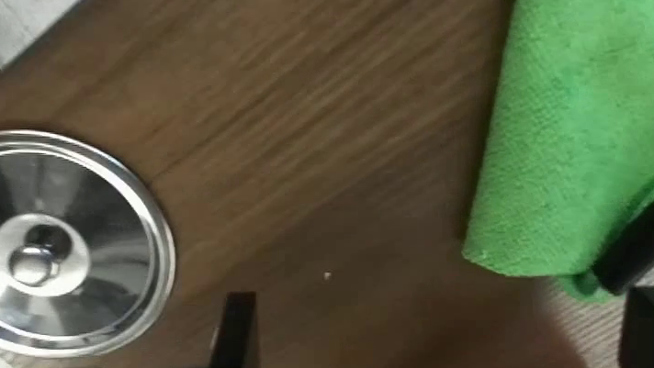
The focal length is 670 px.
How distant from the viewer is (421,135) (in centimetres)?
24.3

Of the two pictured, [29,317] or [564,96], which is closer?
[564,96]

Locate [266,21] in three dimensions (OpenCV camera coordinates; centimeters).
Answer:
(-2.0, -5.3, 22.8)

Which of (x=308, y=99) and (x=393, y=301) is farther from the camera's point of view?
(x=393, y=301)

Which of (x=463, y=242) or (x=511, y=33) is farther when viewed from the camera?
(x=463, y=242)

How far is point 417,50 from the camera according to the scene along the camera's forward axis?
0.761 ft

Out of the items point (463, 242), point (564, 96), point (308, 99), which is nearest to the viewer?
point (564, 96)

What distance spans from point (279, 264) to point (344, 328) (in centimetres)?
4.0

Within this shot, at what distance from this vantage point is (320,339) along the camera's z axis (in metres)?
0.28

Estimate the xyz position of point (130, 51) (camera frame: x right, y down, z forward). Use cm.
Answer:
(-6.6, -4.4, 23.2)

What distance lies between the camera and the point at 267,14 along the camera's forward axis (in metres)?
0.23

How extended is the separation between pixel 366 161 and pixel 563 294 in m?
0.10

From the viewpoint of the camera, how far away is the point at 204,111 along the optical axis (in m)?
0.24

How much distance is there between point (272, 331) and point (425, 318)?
64mm

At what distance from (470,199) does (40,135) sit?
6.16 inches

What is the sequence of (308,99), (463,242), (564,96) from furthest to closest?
1. (463,242)
2. (308,99)
3. (564,96)

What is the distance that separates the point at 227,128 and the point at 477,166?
0.09 meters

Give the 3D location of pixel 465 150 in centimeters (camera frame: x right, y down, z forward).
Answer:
(5.0, -1.2, 24.5)

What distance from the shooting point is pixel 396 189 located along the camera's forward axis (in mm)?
251

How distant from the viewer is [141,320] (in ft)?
0.88

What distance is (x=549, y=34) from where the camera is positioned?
0.21m

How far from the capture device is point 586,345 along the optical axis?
0.915 feet
